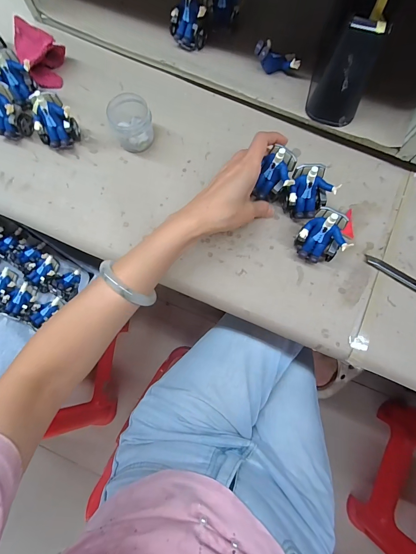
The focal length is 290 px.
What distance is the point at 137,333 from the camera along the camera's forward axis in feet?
3.474

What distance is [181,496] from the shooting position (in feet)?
1.037

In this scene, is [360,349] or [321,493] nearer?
[360,349]

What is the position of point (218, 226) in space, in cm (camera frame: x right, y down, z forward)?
(1.0, -5.2, 30.0)

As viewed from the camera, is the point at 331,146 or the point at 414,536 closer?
the point at 331,146

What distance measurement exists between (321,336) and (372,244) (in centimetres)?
13.3

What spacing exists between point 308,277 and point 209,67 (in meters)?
0.327

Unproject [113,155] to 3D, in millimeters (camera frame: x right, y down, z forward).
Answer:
(-129, -167, 398)

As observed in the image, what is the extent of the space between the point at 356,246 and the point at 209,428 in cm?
31.8

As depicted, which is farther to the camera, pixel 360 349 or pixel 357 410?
pixel 357 410

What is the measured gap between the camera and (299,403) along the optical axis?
1.534ft

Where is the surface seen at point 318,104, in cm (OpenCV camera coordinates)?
(13.7, -21.4, 36.2)

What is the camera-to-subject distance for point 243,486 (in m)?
0.356

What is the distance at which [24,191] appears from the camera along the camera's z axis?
0.384 meters

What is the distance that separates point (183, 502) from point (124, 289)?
23.7 cm

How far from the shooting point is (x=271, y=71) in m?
0.399

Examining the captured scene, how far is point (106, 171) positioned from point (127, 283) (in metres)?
0.192

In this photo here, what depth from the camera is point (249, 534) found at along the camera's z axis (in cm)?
31.4

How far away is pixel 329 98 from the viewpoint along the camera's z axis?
0.347 metres

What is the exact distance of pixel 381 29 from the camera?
28.3cm

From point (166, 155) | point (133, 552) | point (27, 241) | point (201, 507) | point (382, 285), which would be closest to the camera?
point (133, 552)

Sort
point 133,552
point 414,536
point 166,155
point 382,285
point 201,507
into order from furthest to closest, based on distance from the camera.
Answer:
point 414,536 → point 166,155 → point 382,285 → point 201,507 → point 133,552

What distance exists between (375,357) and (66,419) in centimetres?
83.8
